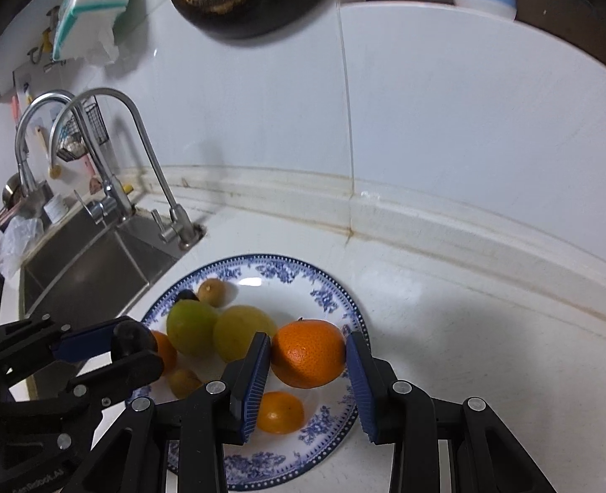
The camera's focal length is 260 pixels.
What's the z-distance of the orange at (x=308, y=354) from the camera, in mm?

Approximately 112mm

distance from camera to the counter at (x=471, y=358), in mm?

Approximately 161mm

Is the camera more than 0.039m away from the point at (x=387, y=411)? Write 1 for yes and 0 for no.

1

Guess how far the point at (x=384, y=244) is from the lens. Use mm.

Approximately 276mm

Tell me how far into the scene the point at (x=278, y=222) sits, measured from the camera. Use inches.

Approximately 13in

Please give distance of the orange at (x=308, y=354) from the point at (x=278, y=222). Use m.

Approximately 0.24m

